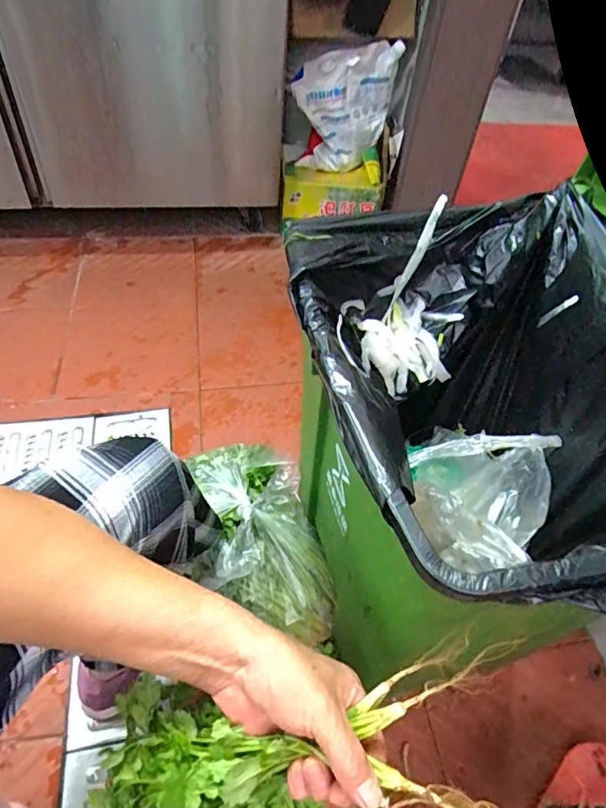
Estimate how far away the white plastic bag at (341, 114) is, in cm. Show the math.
Opposite edges: (348, 48), (348, 170)
Real size ≈ 29.9 cm
Apparent size = 170 - 48 = 122 px
Focal length ≈ 500 px
Depth = focal length × real size / apparent size = 500 × 29.9 / 122 = 122.5 cm
